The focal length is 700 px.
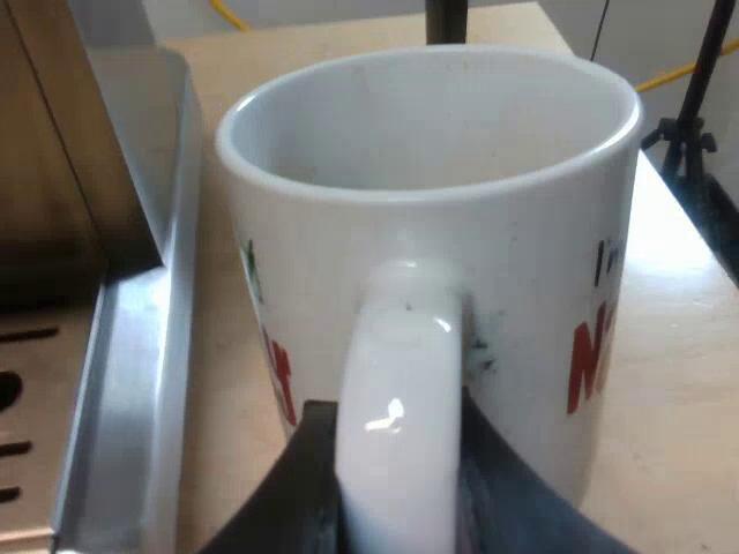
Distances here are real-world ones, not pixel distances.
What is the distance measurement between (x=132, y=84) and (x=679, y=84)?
1058mm

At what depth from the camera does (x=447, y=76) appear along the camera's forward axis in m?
0.170

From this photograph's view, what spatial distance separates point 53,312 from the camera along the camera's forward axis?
26.5 centimetres

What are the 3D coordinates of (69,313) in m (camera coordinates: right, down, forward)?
(-0.115, 0.009, 0.264)

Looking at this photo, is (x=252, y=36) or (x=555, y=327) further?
(x=252, y=36)

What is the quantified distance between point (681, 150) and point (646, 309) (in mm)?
645

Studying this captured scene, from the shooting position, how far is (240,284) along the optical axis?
35.6cm

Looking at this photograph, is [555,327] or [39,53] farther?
[39,53]

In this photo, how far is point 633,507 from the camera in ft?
0.888

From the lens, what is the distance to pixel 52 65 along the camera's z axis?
0.743 ft

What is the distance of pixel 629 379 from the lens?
31.3 cm

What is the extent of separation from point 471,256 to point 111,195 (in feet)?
0.610

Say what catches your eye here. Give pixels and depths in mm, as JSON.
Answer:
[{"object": "white handle", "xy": [398, 394], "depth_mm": 93}]

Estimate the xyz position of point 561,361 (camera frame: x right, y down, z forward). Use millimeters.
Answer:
(37, 15, 142)

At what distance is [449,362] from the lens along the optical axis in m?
0.100

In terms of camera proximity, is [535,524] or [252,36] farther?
[252,36]

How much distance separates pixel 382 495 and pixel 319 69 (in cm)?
11.2

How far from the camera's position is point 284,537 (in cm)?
7.0
